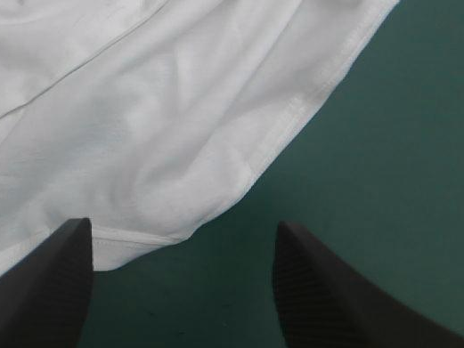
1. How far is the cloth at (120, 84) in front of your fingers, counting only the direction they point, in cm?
15.8 cm.
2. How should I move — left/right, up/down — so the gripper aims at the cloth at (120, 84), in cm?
Left by 3.7 cm and up by 0.8 cm.
